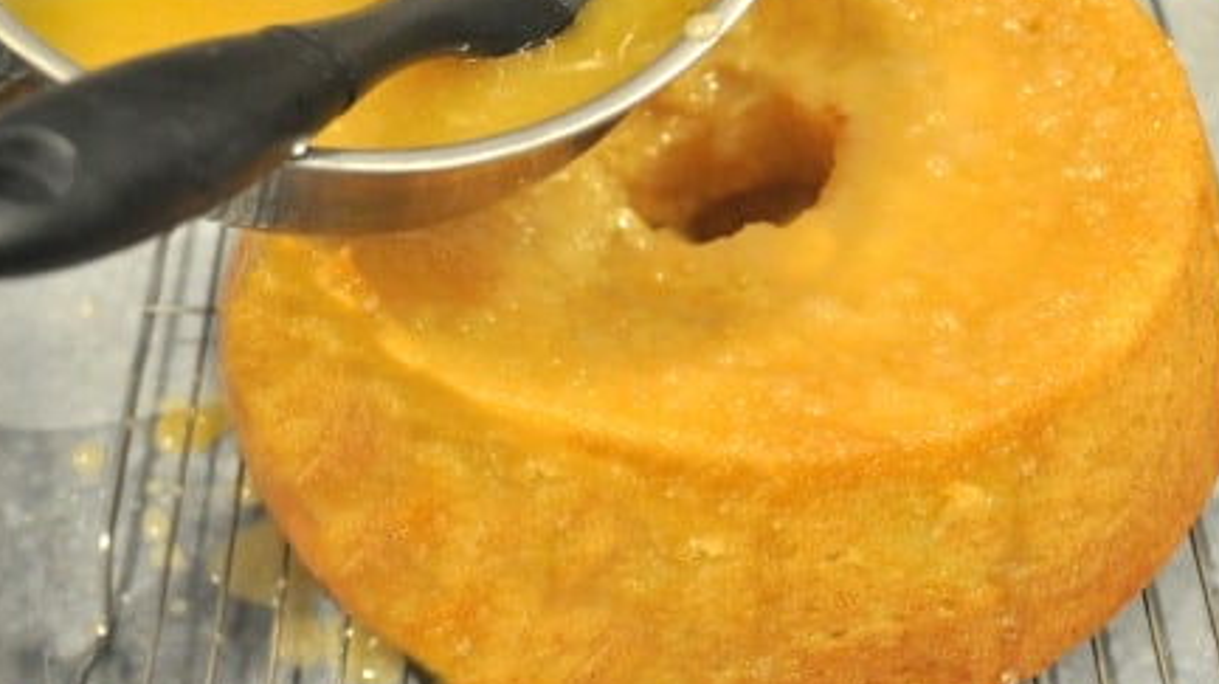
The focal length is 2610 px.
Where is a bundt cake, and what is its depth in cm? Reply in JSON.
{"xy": [781, 364], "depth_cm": 54.1}
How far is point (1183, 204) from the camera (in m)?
0.56
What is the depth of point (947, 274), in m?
0.55
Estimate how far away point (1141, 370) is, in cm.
55.7
